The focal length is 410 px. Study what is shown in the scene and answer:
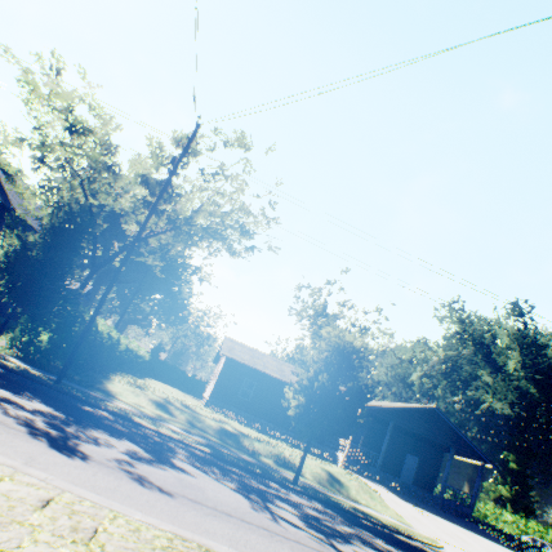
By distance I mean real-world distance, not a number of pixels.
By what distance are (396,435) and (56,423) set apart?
103 feet

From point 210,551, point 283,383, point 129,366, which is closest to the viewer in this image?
point 210,551

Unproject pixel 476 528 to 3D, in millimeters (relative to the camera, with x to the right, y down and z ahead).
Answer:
(13174, 16675, 27023)

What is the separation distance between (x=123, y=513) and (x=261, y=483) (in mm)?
8433

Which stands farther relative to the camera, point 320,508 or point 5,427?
point 320,508

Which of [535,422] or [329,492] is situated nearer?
[329,492]

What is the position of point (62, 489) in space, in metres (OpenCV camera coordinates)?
(-2.78, 2.79, 5.22)

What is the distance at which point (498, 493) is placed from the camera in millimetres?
65964

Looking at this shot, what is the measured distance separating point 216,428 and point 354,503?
7658mm

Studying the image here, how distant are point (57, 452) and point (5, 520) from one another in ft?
10.6

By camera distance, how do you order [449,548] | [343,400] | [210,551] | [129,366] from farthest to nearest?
[129,366] > [449,548] > [343,400] > [210,551]

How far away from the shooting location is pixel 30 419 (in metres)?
8.12

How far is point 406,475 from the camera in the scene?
1334 inches

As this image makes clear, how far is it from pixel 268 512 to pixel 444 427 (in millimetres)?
25348

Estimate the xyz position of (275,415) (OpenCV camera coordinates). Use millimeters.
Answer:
(-86, 11373, 32954)

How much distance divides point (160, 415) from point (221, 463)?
6.73 meters

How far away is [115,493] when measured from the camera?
5.96 m

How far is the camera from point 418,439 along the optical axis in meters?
33.4

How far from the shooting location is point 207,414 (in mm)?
24202

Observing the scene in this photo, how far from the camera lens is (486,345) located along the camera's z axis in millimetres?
78000

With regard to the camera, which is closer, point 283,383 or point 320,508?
point 320,508

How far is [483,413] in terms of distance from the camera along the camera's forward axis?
7721 cm

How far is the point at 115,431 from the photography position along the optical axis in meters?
10.9
